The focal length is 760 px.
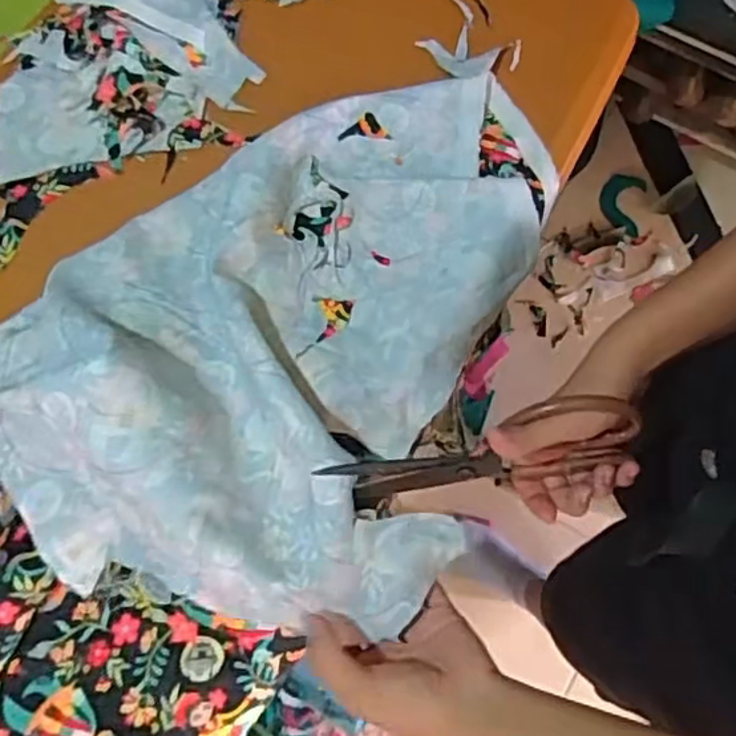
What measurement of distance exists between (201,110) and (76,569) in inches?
14.11

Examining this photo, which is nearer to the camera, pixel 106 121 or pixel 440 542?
pixel 440 542

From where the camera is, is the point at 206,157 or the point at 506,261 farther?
the point at 206,157

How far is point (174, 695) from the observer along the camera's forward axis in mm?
572

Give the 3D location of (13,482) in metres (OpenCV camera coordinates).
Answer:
(-0.234, 0.068, 0.582)

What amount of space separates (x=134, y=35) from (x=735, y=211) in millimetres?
1097

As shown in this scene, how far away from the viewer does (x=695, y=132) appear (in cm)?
109.7

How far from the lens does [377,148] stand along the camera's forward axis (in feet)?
2.023

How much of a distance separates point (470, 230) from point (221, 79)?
10.45 inches

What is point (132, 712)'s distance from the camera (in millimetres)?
575

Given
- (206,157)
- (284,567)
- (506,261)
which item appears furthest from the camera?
(206,157)

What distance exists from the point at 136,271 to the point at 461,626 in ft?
1.108

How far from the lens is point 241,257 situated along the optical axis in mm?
578

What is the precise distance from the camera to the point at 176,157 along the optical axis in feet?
2.128

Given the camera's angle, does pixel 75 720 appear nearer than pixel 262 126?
Yes

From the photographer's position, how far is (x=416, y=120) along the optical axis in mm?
607

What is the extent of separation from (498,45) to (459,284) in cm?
23.0

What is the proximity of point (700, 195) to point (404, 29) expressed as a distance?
2.779 feet

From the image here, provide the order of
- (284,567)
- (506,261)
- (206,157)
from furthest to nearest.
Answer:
1. (206,157)
2. (506,261)
3. (284,567)

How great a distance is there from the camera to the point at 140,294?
1.913 feet

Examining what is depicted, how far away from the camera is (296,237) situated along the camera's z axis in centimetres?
61.2

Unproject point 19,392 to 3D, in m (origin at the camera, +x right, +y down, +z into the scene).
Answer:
(-0.209, 0.007, 0.517)

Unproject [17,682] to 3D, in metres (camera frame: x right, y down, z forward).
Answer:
(-0.223, 0.195, 0.590)
